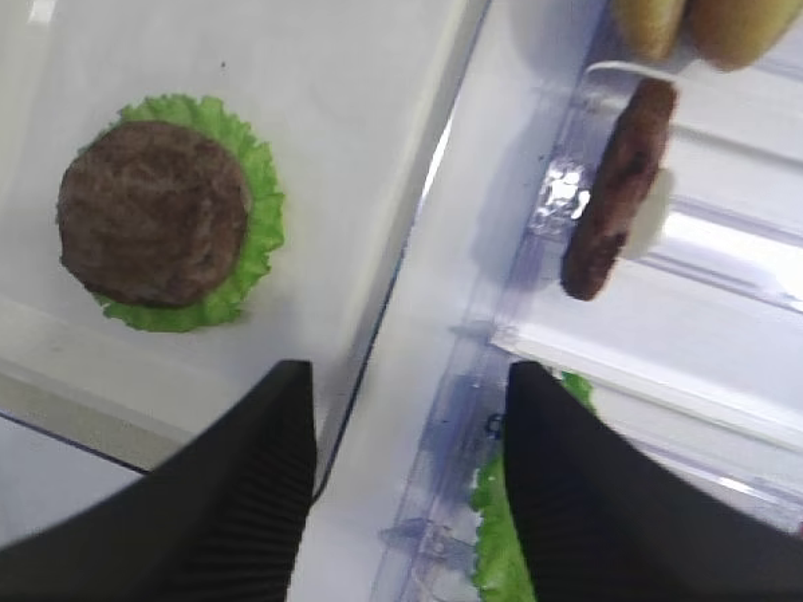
Prompt: how far left or right do the fingers have to go to be in line with the lettuce leaf at (502, 581)
Response: I'd say 3.9 cm right.

Prompt: What is the current distance between the fingertips and the patty at (153, 199)?
Response: Close to 22.9 cm.

Prompt: Tell me the distance from the viewpoint to the lettuce leaf at (502, 581).
Response: Approximately 28.6 cm.

Prompt: To get the lettuce leaf at (502, 581) straight ahead of the gripper, up or down in its camera view?
Response: Down, in the image.

